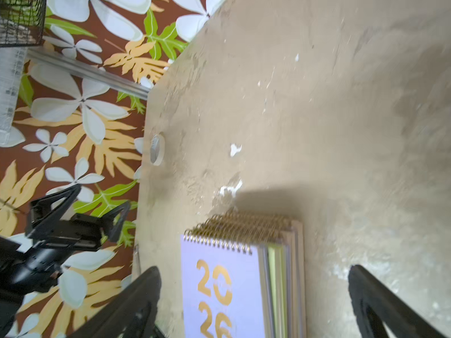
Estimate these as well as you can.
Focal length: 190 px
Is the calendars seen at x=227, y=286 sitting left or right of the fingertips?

left

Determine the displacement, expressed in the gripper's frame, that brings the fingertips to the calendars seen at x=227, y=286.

28 mm to the left, then 105 mm down, then 64 mm forward

